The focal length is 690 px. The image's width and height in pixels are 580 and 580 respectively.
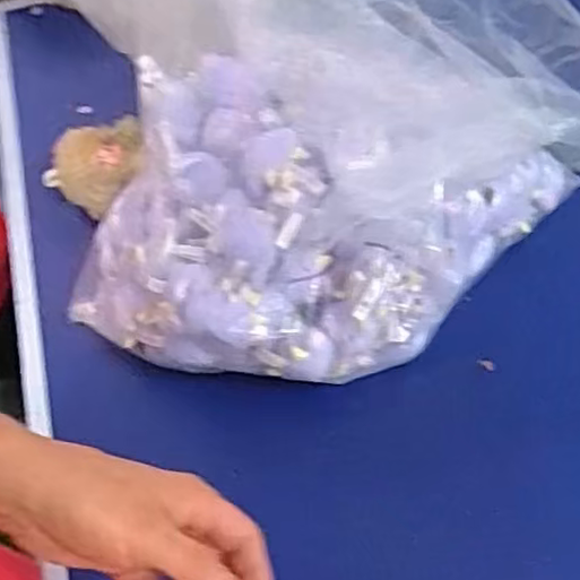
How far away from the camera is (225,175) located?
2.247ft

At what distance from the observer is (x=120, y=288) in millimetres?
673

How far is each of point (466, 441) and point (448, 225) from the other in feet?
0.65

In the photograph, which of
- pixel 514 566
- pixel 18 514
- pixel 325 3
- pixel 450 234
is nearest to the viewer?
pixel 18 514

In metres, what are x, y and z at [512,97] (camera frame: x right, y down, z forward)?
(0.208, -0.175, 0.643)

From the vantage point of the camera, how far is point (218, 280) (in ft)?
2.00

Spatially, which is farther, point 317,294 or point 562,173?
point 562,173

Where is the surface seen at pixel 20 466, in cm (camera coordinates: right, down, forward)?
(-11.6, 8.0, 31.8)

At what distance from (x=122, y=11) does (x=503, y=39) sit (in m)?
0.40

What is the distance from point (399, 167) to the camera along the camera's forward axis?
580 mm

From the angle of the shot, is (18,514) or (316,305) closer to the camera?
(18,514)

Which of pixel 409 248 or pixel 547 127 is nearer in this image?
pixel 409 248

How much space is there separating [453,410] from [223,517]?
0.33 metres

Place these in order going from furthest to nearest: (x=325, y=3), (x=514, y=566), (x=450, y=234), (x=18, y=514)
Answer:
(x=325, y=3) → (x=450, y=234) → (x=514, y=566) → (x=18, y=514)

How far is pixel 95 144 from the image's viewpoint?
0.84 metres

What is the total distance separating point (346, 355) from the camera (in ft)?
2.05

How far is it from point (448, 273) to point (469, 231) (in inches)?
3.23

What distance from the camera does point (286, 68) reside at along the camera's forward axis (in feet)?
2.23

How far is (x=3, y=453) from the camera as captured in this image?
1.047ft

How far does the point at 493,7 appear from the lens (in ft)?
2.45

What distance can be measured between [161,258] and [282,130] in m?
0.16

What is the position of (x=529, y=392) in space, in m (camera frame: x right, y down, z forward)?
(0.231, 0.098, 0.628)

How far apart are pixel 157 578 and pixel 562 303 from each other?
479mm
